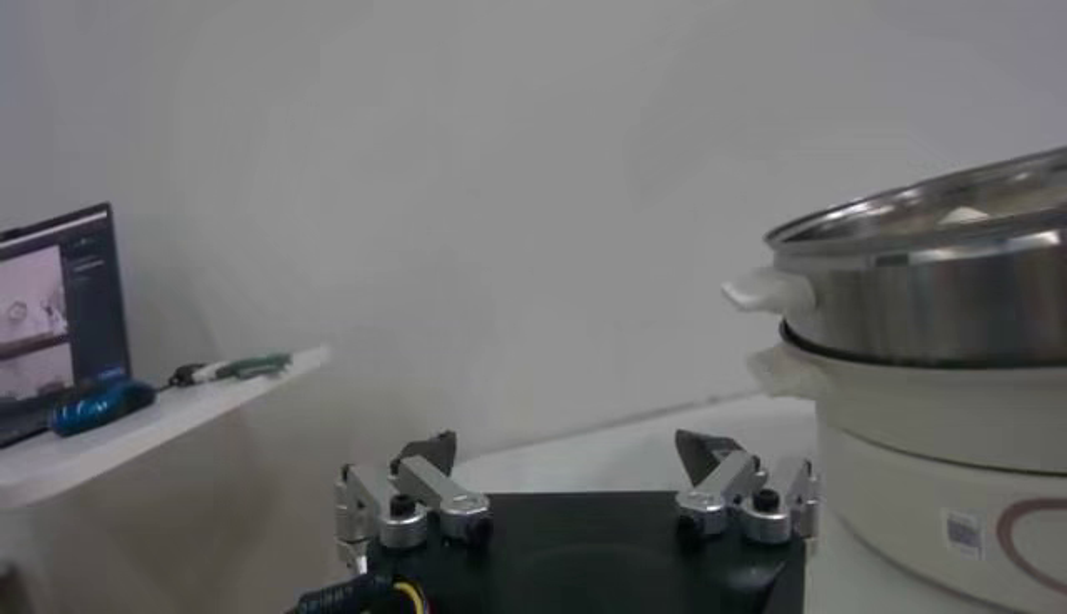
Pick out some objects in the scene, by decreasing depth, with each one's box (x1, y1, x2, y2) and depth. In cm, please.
- laptop: [0, 204, 130, 447]; 70.3 cm
- blue computer mouse: [48, 380, 157, 437]; 50.0 cm
- white electric steamer pot: [724, 148, 1067, 612]; 27.6 cm

